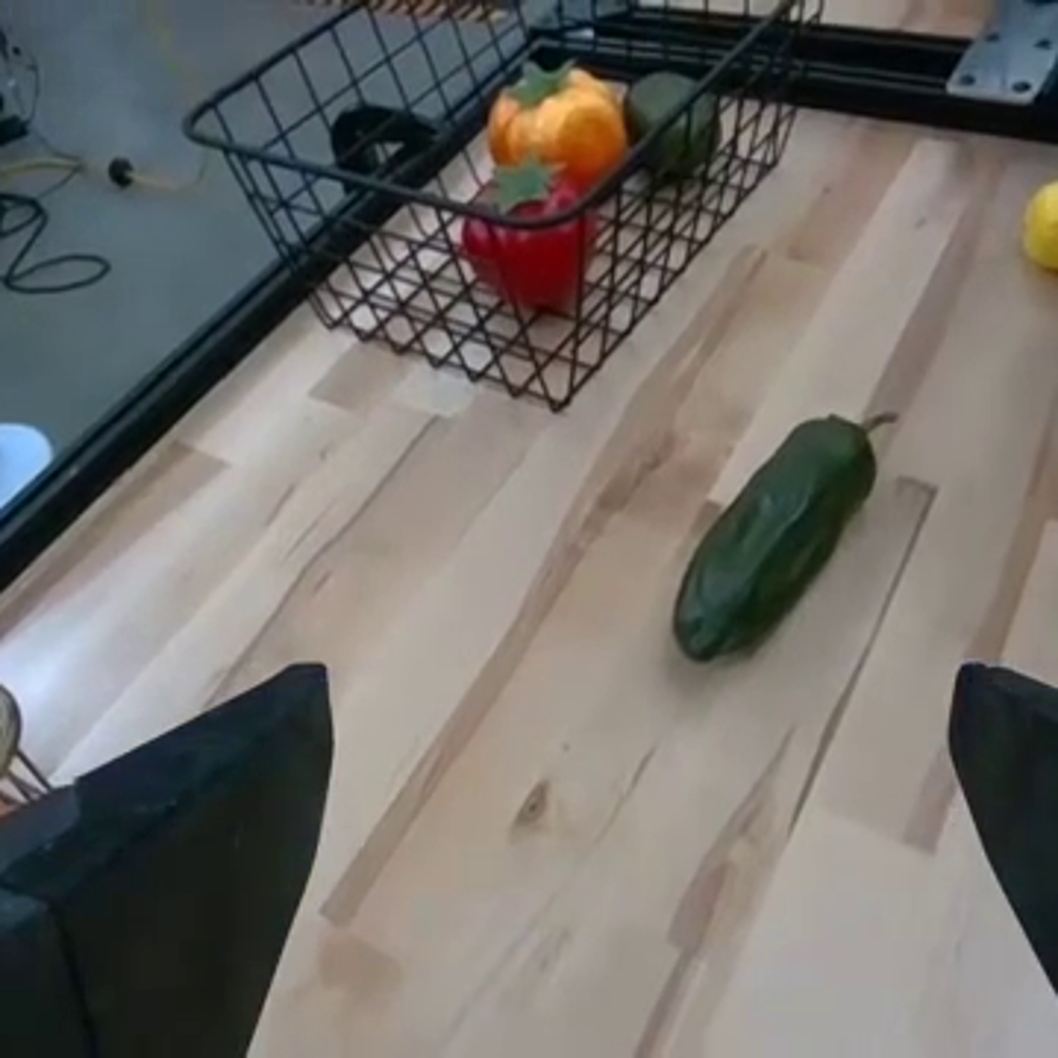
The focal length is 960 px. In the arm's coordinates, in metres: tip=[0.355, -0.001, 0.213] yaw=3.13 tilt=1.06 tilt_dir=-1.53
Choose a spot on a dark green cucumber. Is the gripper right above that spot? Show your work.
Dark green cucumber: at (771, 542)
Where the gripper would land: below the picture
Offset right in the picture ≈ 0.051 m
Offset up in the picture ≈ 0.176 m
Picture right, in the arm's axes = (cos(yaw), sin(yaw)) = (cos(3.13), sin(3.13)) = (-1.000, 0.012)
Picture up, in the arm's axes = (-sin(yaw), cos(yaw)) = (-0.012, -1.000)
Move = offset right · picture right + offset up · picture up = 0.051 · (-1.000, 0.012) + 0.176 · (-0.012, -1.000) = (-0.053, -0.175) m
Goal = tip + move = (0.355, -0.001) + (-0.053, -0.175) = (0.302, -0.176) m
Length of the move = √((-0.053)² + (-0.175)²) = 0.183 m
Lined up (within 0.02 m)? 0.183 ≥ 0.02, so no
